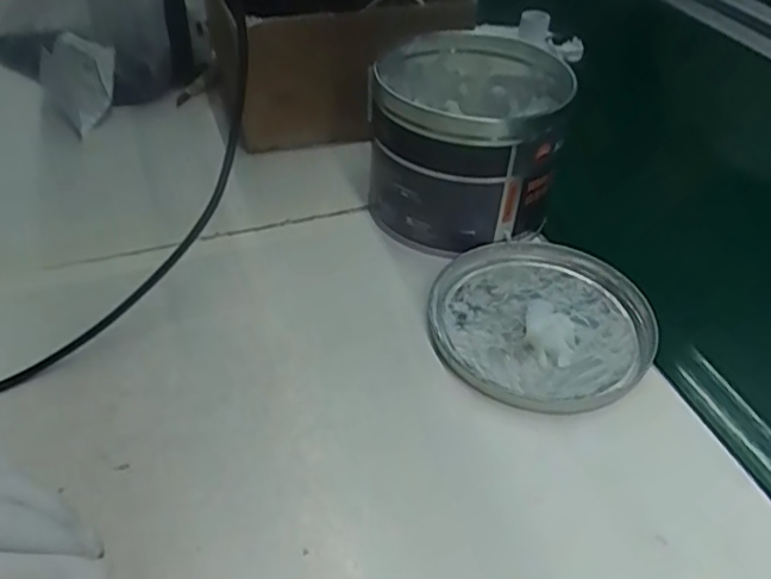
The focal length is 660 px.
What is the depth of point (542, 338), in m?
0.398
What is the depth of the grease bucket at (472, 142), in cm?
46.2
